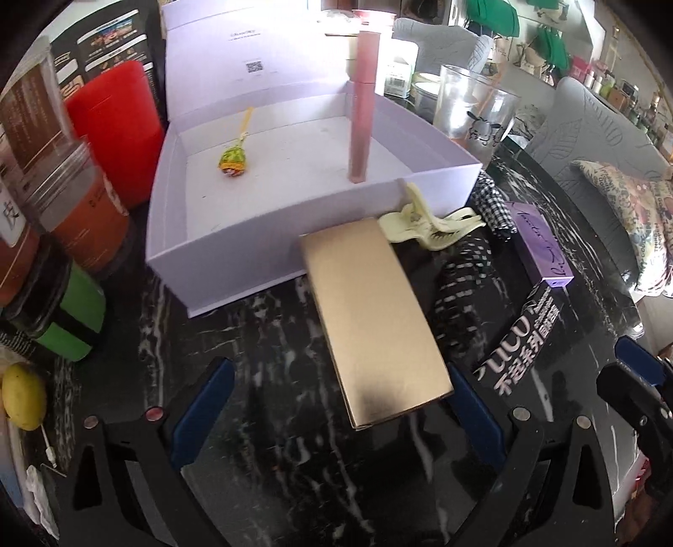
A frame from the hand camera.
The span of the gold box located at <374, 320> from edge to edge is 44mm.
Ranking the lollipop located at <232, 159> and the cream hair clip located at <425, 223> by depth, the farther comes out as the lollipop.
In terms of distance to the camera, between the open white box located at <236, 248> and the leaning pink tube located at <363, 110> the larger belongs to the leaning pink tube.
